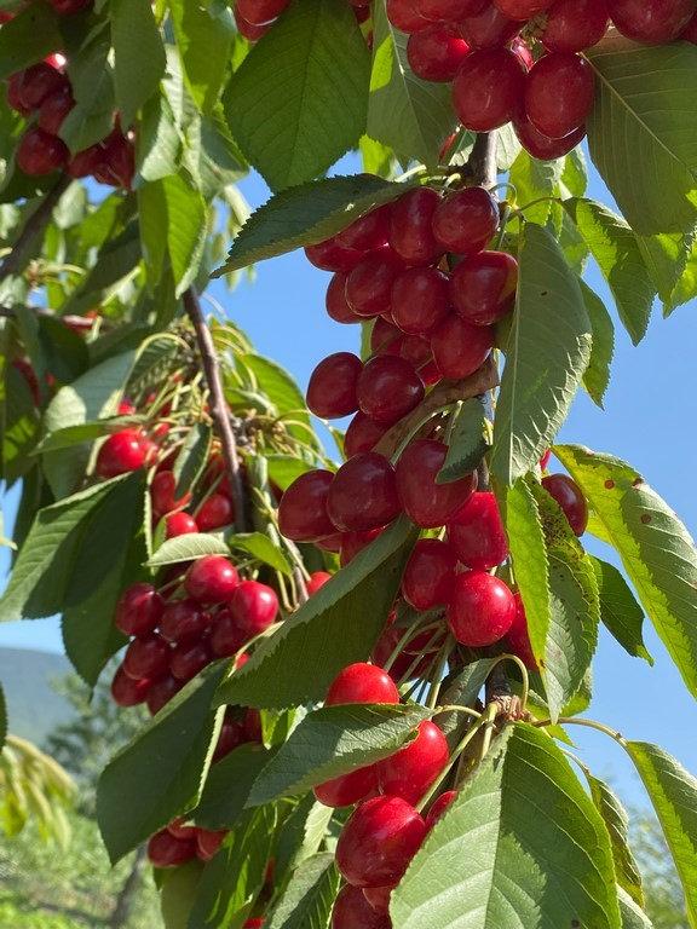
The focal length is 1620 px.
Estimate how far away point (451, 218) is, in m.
0.44
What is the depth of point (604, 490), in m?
0.45
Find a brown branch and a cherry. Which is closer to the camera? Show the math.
Brown branch: at (218, 405), depth: about 79.2 cm
Cherry: at (379, 842), depth: about 38.5 cm
Depths: 38.5 < 79.2
Answer: cherry
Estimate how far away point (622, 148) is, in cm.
42.7
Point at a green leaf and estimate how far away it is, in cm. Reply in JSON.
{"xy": [539, 357], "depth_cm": 39.8}
